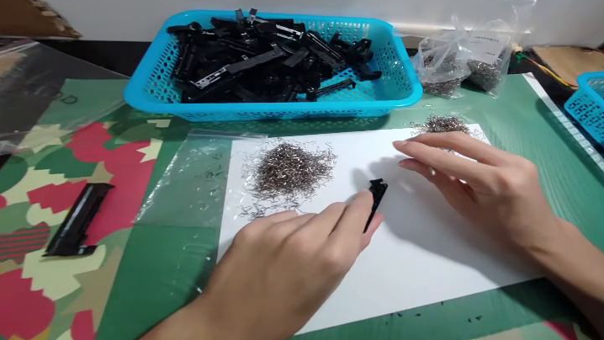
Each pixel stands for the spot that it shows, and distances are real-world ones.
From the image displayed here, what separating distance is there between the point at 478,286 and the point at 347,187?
0.157 m

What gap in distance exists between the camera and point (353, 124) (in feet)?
1.025

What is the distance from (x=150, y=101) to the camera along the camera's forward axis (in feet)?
0.910

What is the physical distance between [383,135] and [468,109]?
139mm

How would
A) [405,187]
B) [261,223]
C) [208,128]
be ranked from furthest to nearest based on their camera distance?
[208,128] > [405,187] > [261,223]

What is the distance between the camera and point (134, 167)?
305 millimetres

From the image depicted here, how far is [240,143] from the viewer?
1.006ft

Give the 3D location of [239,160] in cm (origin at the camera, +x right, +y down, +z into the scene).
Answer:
(-6.0, -1.5, 29.9)

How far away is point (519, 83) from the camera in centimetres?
32.8

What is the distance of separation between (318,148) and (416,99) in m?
0.128

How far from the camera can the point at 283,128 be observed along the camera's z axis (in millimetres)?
316

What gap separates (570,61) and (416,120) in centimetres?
37.6

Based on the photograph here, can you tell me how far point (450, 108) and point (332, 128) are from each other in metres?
0.166

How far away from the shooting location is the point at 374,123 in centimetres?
31.2

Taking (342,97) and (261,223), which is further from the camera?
(342,97)

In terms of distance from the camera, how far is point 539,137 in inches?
11.40

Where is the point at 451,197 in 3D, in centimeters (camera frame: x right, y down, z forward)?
(11.8, 3.2, 20.8)

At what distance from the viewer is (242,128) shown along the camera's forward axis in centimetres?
31.8

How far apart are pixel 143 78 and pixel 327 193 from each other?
225 mm

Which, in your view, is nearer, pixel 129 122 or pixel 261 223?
pixel 261 223

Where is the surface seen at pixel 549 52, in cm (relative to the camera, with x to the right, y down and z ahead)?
(44.7, -27.2, 35.2)

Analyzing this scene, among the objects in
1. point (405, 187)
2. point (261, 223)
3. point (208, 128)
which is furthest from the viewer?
point (208, 128)
